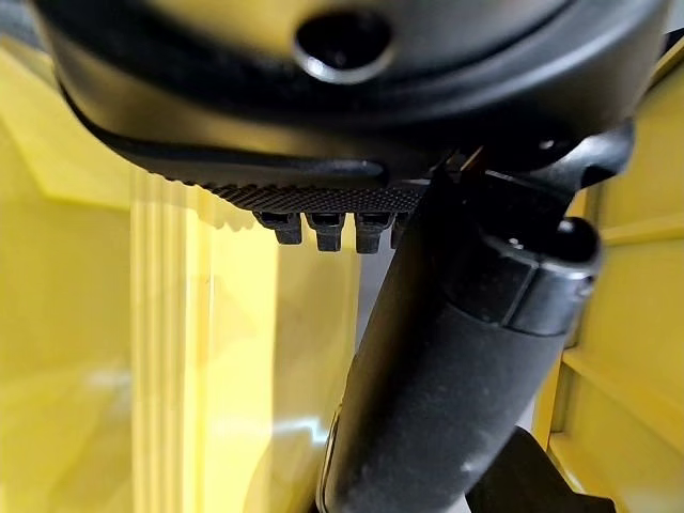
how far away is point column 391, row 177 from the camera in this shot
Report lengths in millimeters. 65
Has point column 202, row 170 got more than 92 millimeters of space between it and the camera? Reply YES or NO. NO
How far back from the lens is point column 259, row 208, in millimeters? 96
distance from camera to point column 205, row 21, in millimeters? 43
